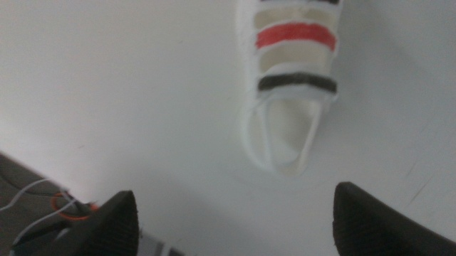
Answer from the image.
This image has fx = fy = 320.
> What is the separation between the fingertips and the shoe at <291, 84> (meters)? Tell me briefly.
I'd put it at 0.068 m.
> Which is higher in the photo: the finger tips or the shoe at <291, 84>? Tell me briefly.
In the photo, the shoe at <291, 84> appears higher than the finger tips.
